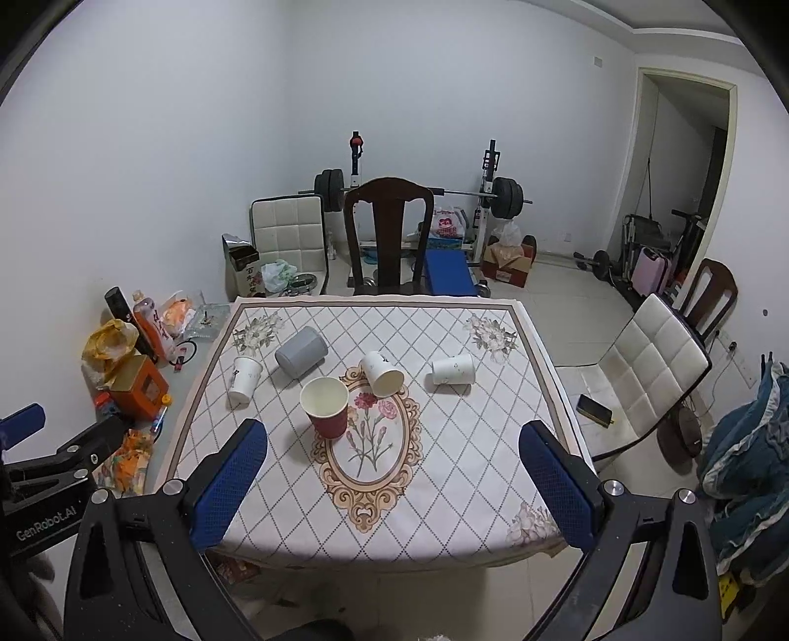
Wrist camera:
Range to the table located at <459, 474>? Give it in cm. 51.7cm
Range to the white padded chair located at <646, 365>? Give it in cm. 83.7cm
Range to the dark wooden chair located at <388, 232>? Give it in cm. 138.4cm
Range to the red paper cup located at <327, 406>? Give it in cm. 51.4cm
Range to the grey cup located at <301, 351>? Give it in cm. 64.7cm
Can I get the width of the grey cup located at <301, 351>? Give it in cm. 7.9cm
